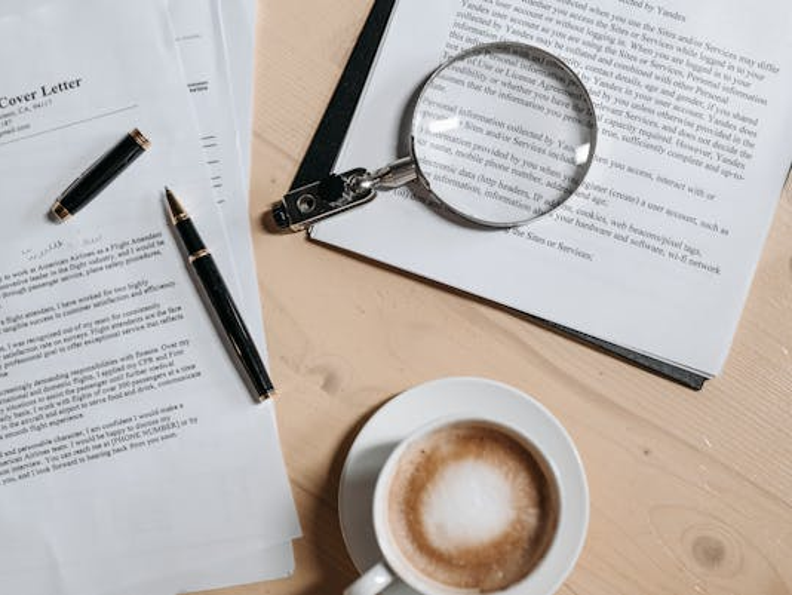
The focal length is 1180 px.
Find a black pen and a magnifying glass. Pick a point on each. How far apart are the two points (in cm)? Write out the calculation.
Black pen: pixel (220, 298), depth: about 63.7 cm
Magnifying glass: pixel (479, 143), depth: about 63.8 cm
Gap across the image: about 16.4 cm
Depth gap = 63.8 - 63.7 = 0.1 cm
Straight-line distance = sqrt(gap across the image^2 + depth gap^2) = sqrt(16.4^2 + 0.1^2) = 16.4 cm
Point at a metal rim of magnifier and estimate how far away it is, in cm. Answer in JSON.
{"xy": [505, 51], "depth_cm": 64.1}
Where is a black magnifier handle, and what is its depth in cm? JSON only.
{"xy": [338, 195], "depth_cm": 63.4}
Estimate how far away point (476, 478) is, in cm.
59.6
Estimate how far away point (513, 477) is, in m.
0.59
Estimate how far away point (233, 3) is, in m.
0.66
